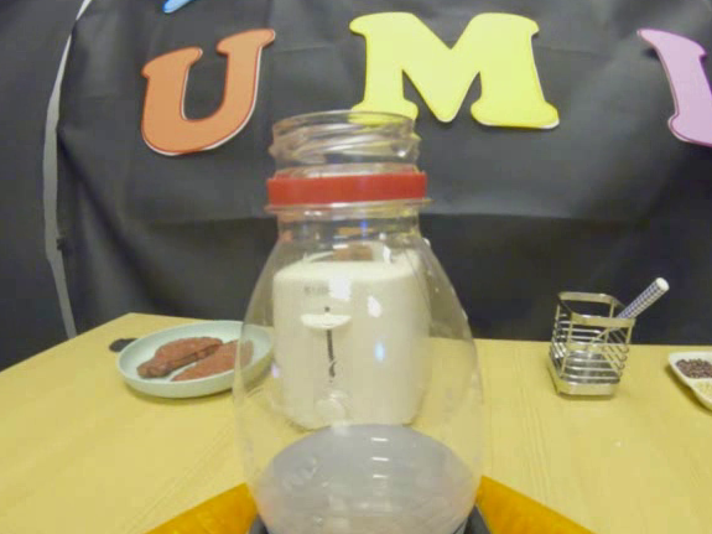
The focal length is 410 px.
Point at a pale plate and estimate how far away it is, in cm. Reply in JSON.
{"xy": [157, 387], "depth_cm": 38.5}
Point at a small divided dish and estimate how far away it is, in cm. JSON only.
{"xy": [707, 387], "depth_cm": 32.8}
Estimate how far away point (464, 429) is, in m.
0.092
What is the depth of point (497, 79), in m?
0.524
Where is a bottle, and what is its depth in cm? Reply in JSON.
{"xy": [360, 415], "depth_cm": 8.2}
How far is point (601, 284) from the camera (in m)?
0.570
